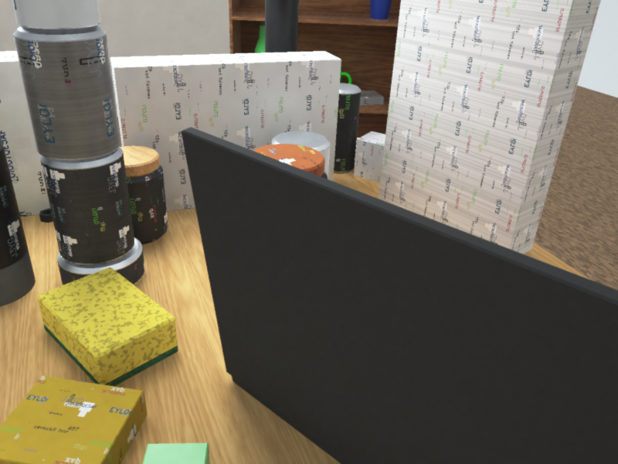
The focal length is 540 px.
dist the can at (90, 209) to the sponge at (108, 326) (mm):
121
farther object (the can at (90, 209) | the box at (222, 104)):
box
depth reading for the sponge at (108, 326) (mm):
455
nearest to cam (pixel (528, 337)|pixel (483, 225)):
pixel (528, 337)
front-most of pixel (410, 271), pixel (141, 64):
pixel (410, 271)
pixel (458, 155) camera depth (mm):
656
